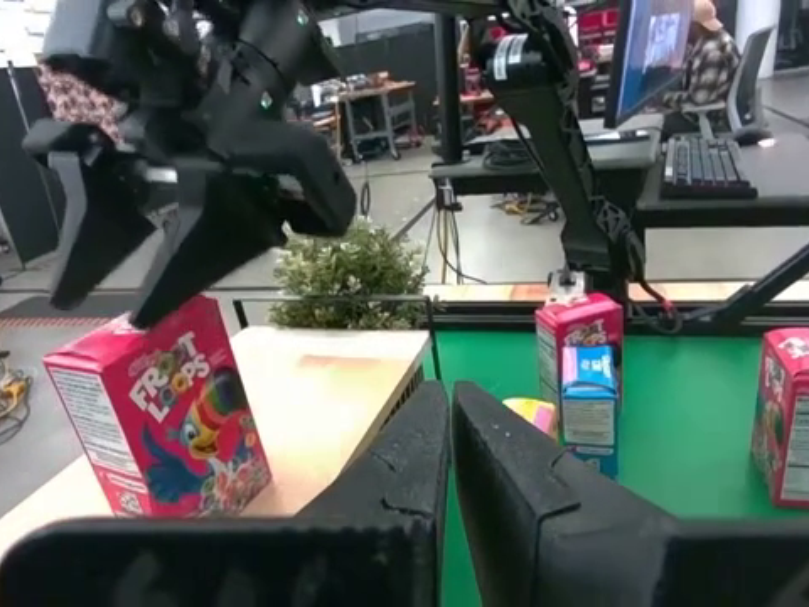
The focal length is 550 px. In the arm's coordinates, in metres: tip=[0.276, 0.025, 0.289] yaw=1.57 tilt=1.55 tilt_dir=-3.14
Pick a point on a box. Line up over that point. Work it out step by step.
Box: pixel (167, 420)
Spot straight below the gripper: below the image
Offset right in the image ≈ -0.134 m
Offset up in the image ≈ 0.135 m
Image right, in the arm's axes = (cos(yaw), sin(yaw)) = (cos(1.57), sin(1.57)) = (0.001, 1.000)
Image up, in the arm's axes = (-sin(yaw), cos(yaw)) = (-1.000, 0.001)
Move = offset right × image right + offset up × image up = -0.134 × (0.001, 1.000) + 0.135 × (-1.000, 0.001) = (-0.135, -0.134) m
Goal = tip + move = (0.276, 0.025) + (-0.135, -0.134) = (0.141, -0.109) m
Distance to move = √((-0.135)² + (-0.134)²) = 0.190 m
Lined up already (within 0.02 m)? 0.190 ≥ 0.02, so no
